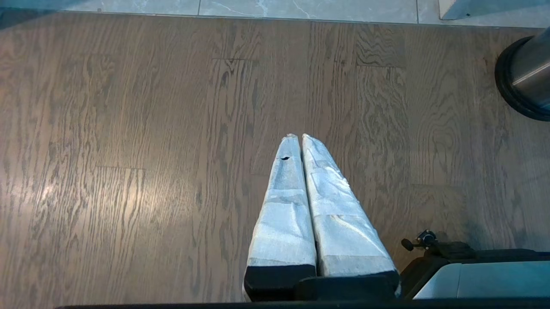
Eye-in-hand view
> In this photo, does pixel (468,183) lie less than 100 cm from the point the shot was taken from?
Yes
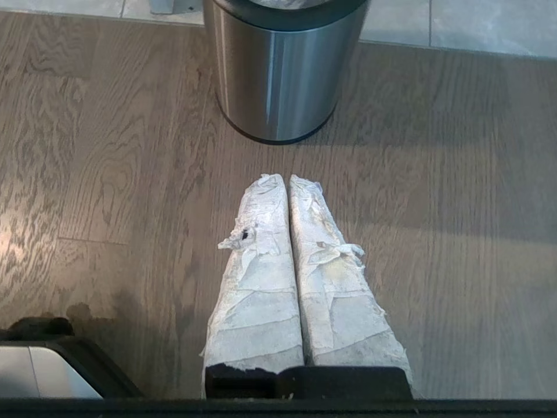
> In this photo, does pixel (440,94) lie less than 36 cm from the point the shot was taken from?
No
